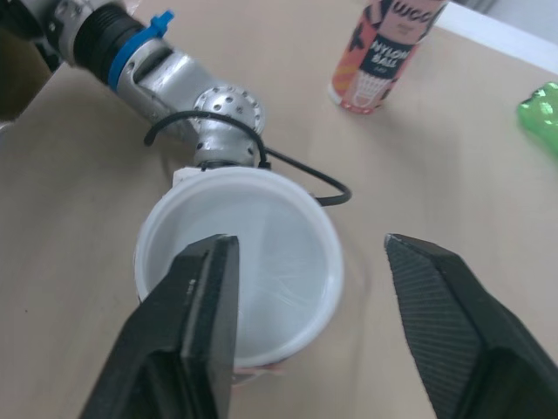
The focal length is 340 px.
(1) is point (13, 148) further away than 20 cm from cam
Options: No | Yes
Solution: Yes
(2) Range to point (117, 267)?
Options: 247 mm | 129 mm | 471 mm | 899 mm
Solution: 247 mm
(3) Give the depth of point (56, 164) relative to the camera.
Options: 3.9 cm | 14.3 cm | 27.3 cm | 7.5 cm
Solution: 27.3 cm
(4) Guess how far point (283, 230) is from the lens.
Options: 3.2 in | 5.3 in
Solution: 5.3 in
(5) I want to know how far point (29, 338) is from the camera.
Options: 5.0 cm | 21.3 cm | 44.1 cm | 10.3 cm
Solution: 21.3 cm
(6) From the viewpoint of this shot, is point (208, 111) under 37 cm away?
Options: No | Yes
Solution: Yes
